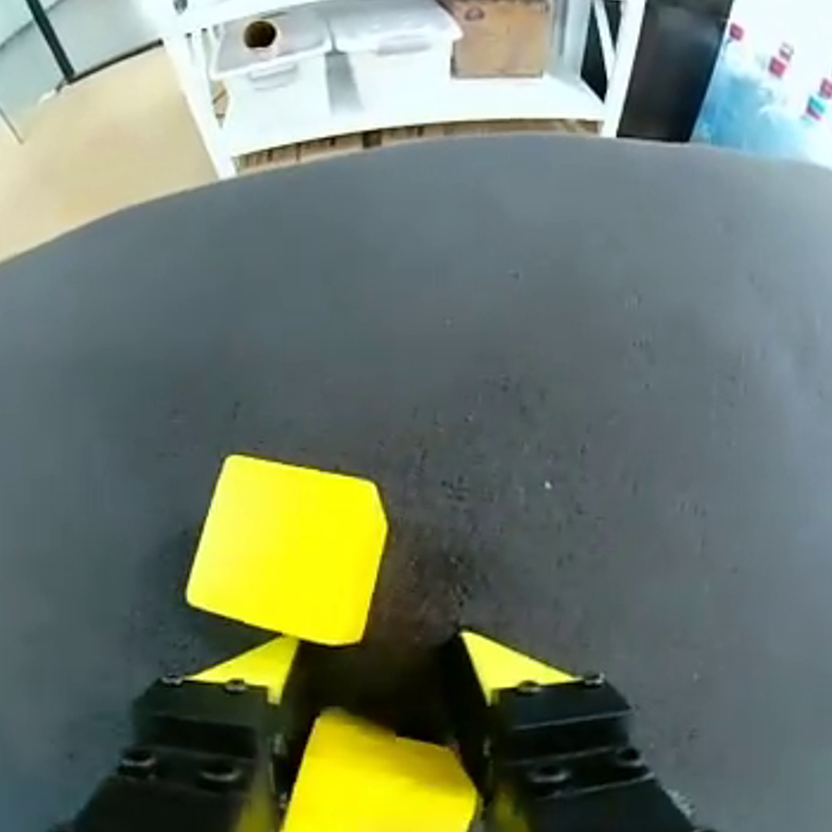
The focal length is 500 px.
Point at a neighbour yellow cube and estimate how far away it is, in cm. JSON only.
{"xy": [288, 551], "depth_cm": 8.6}
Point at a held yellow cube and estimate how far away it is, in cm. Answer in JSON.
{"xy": [363, 814], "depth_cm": 7.6}
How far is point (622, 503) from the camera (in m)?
0.112
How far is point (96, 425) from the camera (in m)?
0.133
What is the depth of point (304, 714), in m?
0.101
